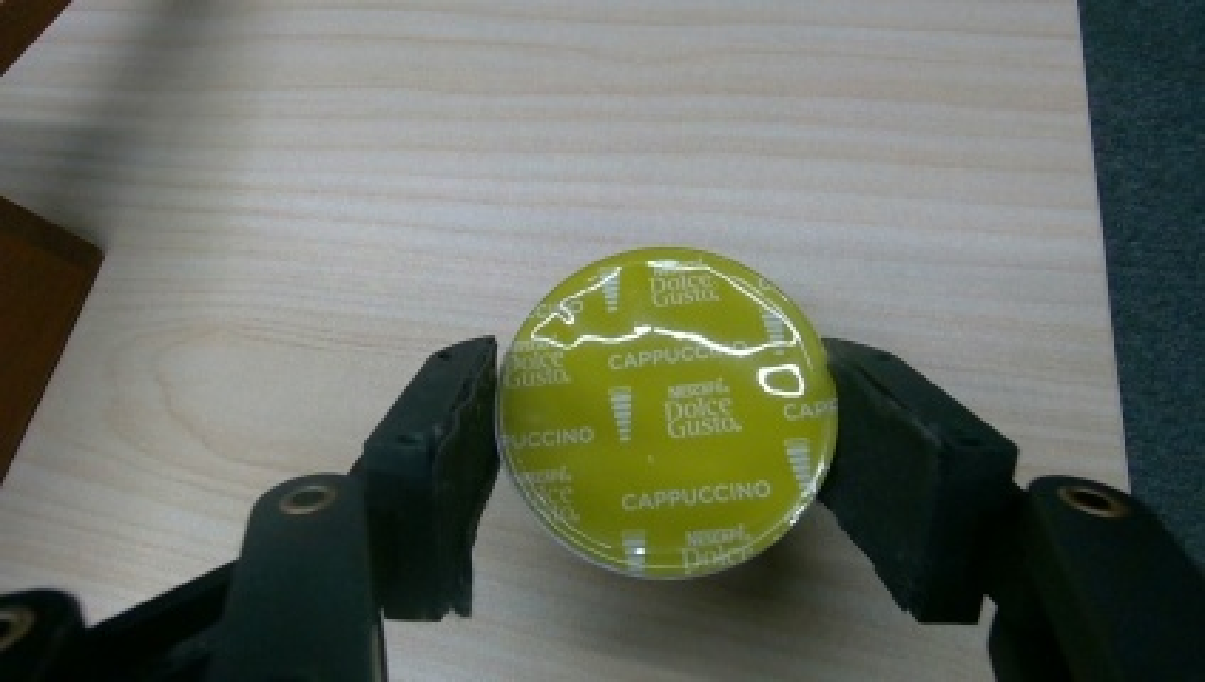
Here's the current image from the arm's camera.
Determine the physical width of the lid at (666, 390).

1.8 inches

Please report the distance between the lens and the lid at (666, 390).

3.2 inches

